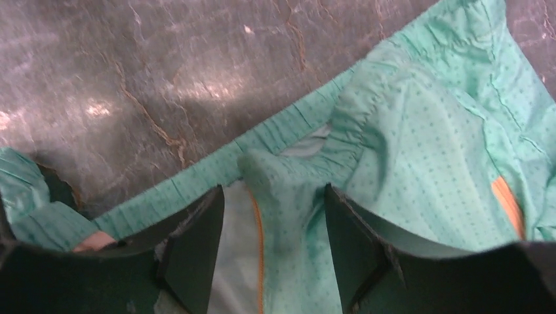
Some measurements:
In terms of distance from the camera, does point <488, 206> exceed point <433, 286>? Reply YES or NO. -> YES
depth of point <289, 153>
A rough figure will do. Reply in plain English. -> Estimated at 17cm.
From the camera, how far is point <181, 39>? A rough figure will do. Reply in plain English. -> Its depth is about 17cm.
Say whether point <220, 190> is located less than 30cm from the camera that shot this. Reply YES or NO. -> YES
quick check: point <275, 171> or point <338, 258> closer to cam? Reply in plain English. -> The nearer one is point <338, 258>.
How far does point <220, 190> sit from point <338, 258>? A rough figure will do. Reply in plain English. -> Straight line: 6cm.
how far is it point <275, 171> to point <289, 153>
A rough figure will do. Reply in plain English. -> It's about 3cm.
